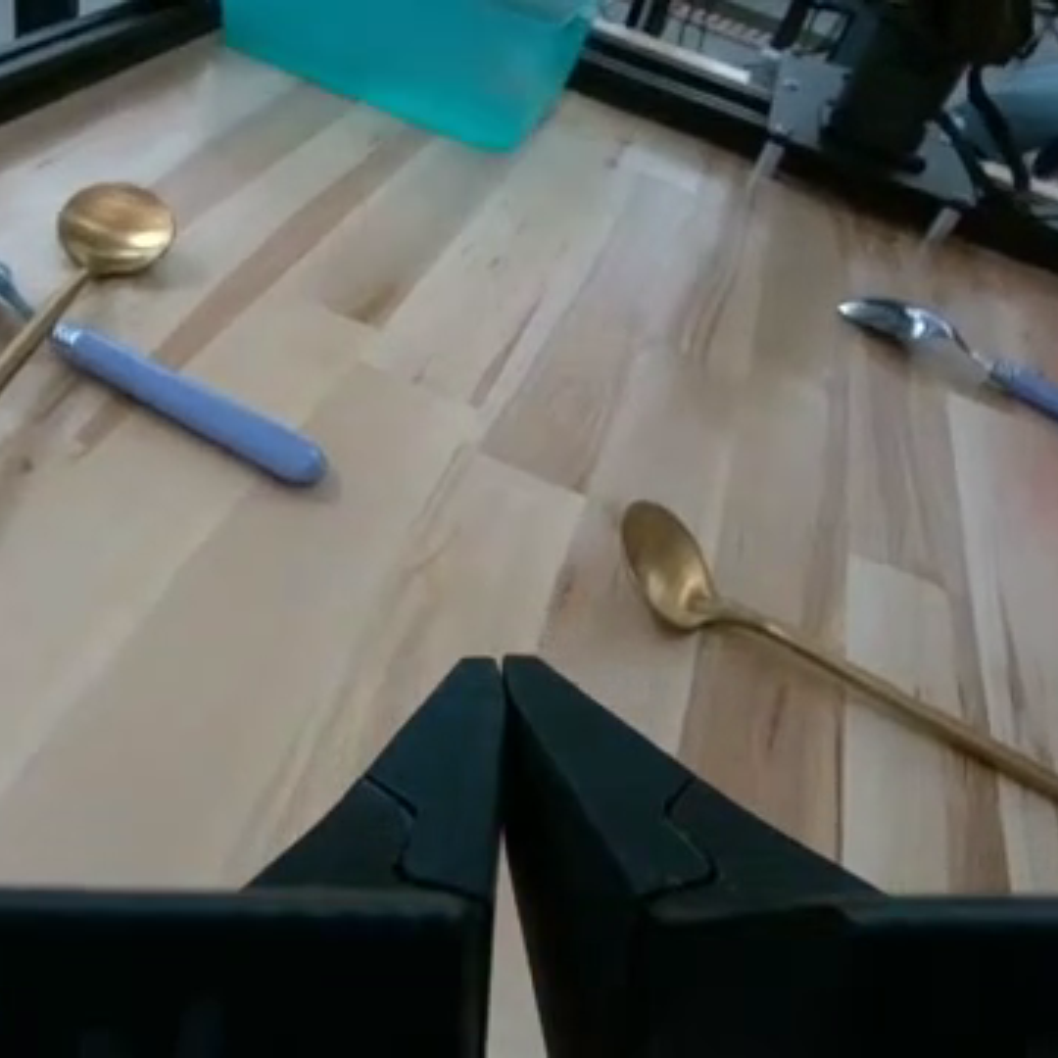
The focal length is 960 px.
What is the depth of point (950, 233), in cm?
56.5
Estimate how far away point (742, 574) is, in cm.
29.8
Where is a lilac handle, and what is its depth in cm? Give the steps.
Position in the image: (183, 398)
Edge pixels: (54, 337), (322, 471)
Size in pixels = √((322 - 54)² + (471 - 337)²) = 300 px
Physical size ≈ 9.3 cm
Depth = focal length · physical size / size in pixels = 960 · 9.3 / 300 = 29.8 cm
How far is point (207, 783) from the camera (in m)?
0.204
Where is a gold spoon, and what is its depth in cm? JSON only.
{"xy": [665, 559], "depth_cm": 27.0}
